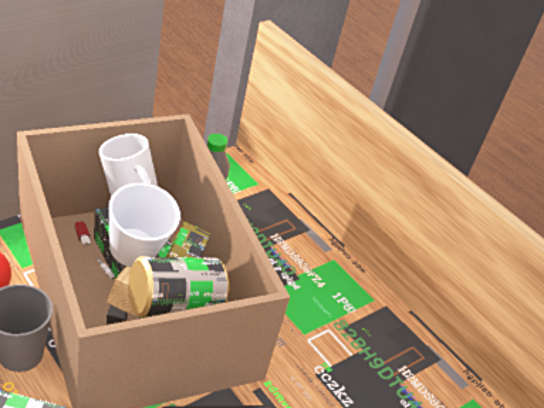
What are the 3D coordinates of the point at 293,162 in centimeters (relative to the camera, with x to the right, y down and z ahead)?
(3.5, -6.9, 134.6)

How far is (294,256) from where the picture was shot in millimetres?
1260

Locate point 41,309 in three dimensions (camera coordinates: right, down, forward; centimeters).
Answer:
(-29.9, 13.7, 100.2)

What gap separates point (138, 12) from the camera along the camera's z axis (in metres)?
1.53

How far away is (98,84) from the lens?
5.177ft

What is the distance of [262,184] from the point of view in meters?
1.38

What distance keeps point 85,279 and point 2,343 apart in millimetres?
207

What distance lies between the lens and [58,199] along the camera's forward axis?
47.17 inches

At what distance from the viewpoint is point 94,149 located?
116.2 cm

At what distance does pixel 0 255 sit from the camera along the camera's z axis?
41.74 inches

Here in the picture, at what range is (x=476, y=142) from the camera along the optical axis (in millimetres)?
2392
